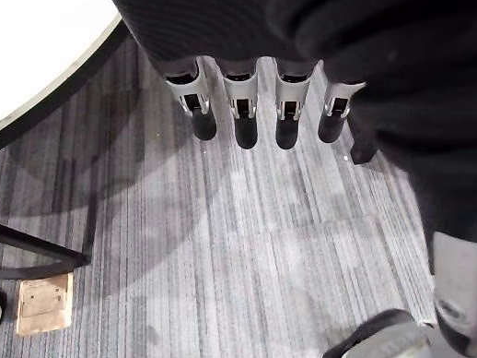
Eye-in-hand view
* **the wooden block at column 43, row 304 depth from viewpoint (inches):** 21.4
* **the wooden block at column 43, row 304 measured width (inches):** 4.3
